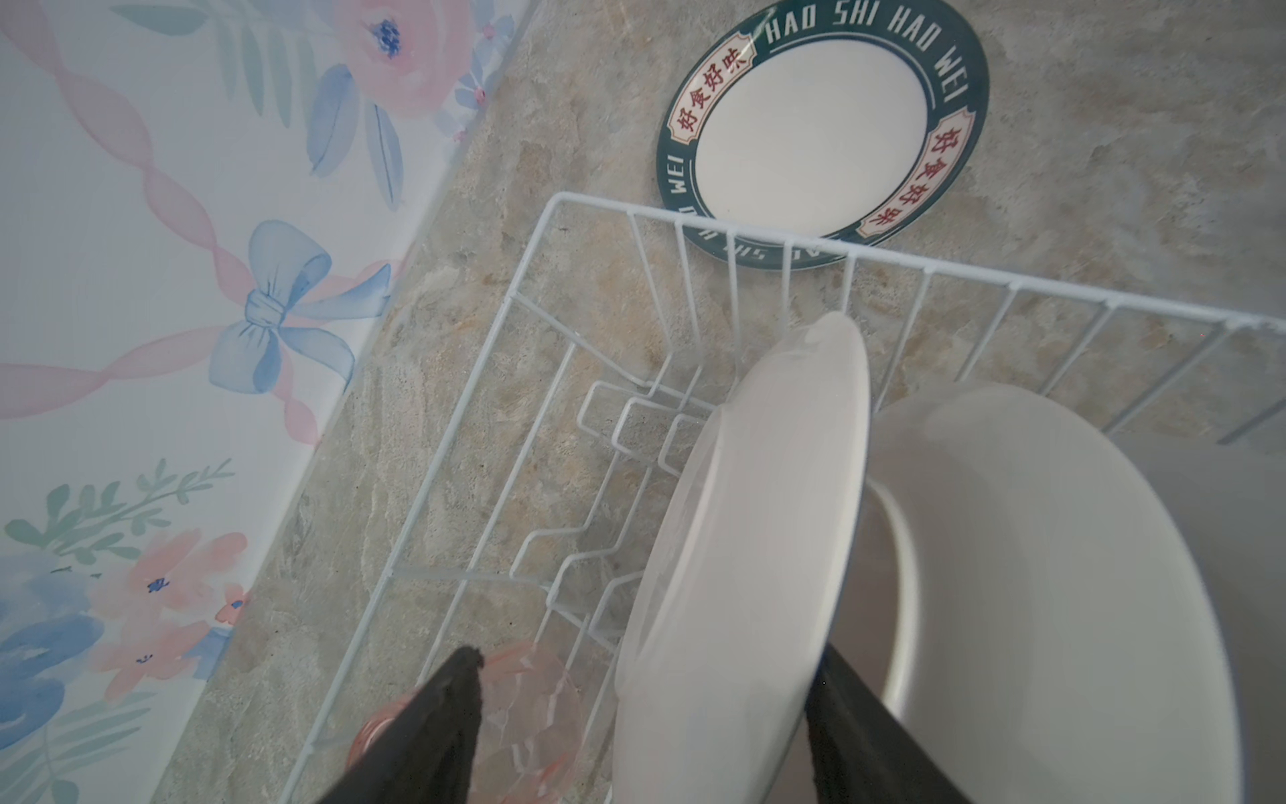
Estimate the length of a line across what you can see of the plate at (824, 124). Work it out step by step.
Physical size: about 19.6 cm
Edge pixels: (679, 89), (980, 133)
Size in pixels = sqrt((980 - 679)^2 + (133 - 89)^2) = 304 px
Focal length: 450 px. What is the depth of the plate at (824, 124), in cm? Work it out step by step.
Distance from the camera = focal length * physical size / size in pixels = 450 * 19.6 / 304 = 29.0 cm
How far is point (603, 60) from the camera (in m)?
0.411
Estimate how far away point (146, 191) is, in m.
0.316
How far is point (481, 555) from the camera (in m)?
0.337
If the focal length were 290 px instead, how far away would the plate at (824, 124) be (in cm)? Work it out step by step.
Distance from the camera = focal length * physical size / size in pixels = 290 * 19.6 / 304 = 18.7 cm
